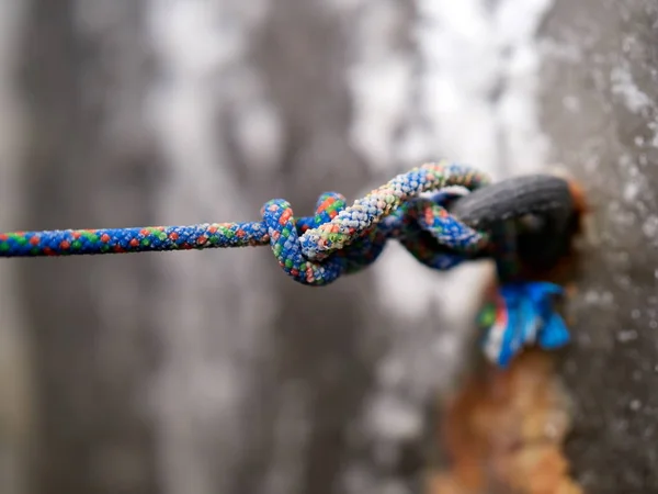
Estimate depth: the rope loop seen at (375,226).
28.0 centimetres
What depth does the camera see pixel (611,80) at?
30.9 centimetres
how far away is pixel (611,80) from the rope loop seen at (375,226)
10.3 centimetres
